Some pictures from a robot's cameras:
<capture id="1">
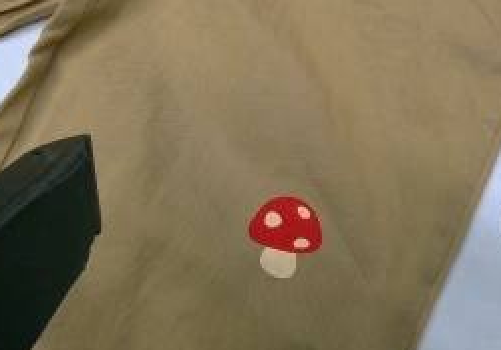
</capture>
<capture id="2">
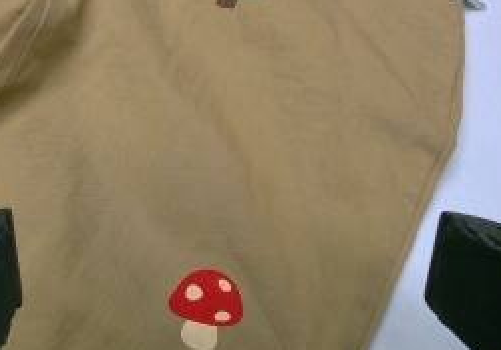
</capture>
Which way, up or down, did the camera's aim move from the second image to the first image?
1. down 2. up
1
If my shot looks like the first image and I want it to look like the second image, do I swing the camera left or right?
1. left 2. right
2
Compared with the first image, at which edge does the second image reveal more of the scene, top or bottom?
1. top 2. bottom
1
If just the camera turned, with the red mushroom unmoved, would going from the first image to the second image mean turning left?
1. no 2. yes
1
